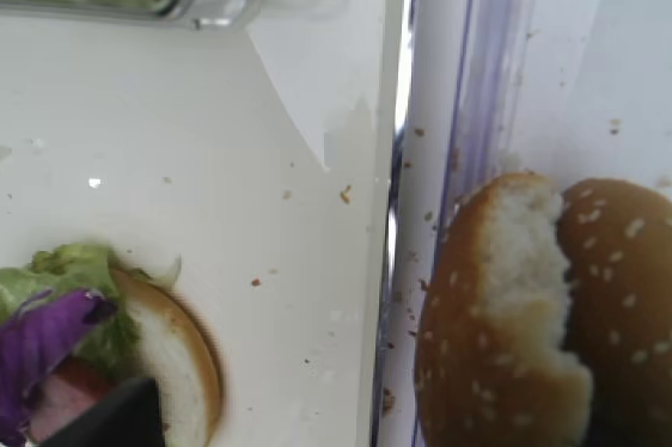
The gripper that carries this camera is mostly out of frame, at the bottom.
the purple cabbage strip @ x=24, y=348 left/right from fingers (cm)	left by 9.6
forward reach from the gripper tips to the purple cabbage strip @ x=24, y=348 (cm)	6.0
